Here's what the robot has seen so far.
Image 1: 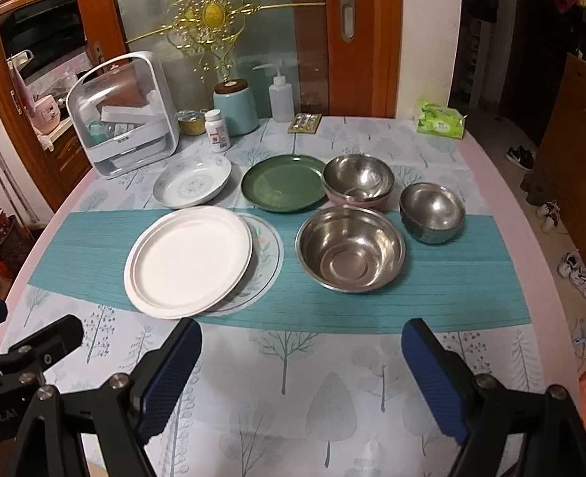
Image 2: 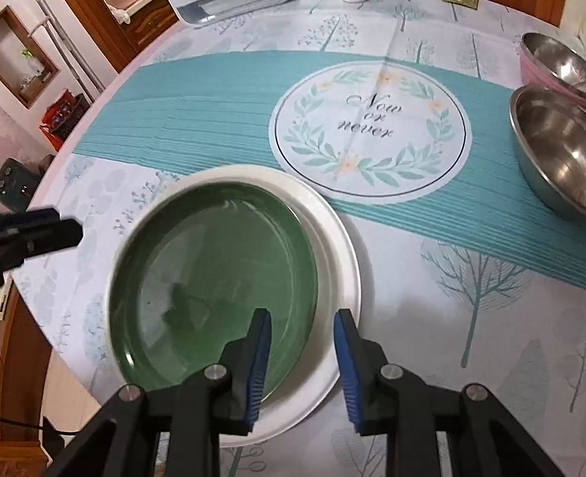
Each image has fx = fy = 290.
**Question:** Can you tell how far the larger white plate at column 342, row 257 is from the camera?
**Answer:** Approx. 19.0 centimetres

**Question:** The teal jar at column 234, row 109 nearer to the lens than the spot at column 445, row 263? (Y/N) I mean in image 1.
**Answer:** N

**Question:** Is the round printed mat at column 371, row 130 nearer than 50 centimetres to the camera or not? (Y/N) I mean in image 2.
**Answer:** Y

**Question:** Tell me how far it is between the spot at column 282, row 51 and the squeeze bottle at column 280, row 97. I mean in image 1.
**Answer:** Approx. 14.5 centimetres

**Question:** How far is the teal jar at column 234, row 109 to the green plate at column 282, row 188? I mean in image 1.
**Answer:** Approx. 28.2 centimetres

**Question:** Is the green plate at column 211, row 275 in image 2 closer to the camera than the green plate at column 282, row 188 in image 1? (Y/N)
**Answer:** Y

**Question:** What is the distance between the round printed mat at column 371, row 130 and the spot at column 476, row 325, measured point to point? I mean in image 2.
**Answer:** Approx. 19.4 centimetres

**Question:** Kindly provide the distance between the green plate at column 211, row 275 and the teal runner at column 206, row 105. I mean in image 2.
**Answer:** Approx. 23.2 centimetres

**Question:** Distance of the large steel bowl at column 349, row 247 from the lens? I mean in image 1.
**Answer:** Approx. 44.0 centimetres

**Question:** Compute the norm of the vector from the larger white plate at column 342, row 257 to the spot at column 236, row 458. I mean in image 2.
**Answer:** Approx. 17.1 centimetres

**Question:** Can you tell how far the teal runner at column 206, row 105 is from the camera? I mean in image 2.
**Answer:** Approx. 32.7 centimetres

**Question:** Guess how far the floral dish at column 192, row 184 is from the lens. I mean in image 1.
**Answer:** Approx. 59.3 centimetres

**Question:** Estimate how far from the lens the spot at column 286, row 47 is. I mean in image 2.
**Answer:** Approx. 34.7 centimetres

